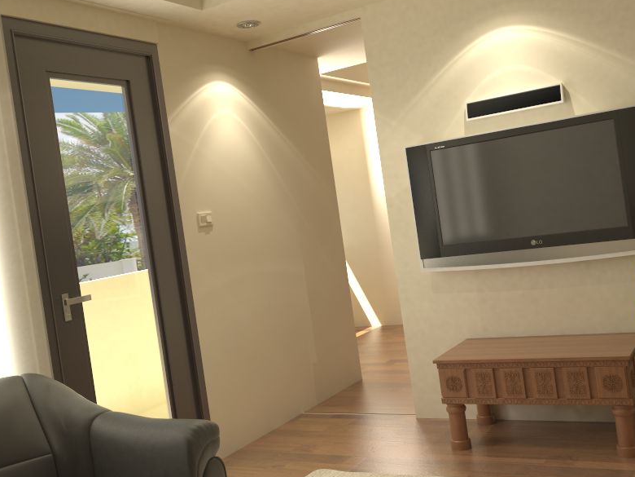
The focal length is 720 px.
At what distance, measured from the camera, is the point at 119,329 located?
3862 millimetres

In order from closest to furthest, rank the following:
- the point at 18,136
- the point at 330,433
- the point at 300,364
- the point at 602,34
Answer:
the point at 18,136 → the point at 602,34 → the point at 330,433 → the point at 300,364

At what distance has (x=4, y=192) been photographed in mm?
3295

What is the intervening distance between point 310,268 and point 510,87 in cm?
206

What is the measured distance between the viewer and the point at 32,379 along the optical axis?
3040 mm

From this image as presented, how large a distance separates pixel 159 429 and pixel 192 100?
2.29 m

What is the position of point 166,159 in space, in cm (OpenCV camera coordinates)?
(-87, -46, 420)

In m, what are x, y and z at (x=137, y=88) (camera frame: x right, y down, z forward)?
(-1.01, -0.84, 4.09)

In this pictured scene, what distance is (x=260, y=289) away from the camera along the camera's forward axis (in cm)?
483

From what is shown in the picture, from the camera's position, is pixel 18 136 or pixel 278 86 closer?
pixel 18 136

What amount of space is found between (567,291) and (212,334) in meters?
2.08

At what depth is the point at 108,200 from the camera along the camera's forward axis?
3.89m

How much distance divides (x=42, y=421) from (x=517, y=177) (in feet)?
8.66

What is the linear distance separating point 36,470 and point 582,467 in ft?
7.83

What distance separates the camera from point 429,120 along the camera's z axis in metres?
4.31

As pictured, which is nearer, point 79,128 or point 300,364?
point 79,128

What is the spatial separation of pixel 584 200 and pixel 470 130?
2.59 ft

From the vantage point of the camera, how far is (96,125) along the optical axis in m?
3.87

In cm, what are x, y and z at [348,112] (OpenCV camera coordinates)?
(35, -144, 827)

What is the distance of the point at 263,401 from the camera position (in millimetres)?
4734

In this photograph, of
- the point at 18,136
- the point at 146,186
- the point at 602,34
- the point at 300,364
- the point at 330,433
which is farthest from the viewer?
the point at 300,364

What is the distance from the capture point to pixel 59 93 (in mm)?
3691

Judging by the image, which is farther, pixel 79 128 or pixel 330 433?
pixel 330 433
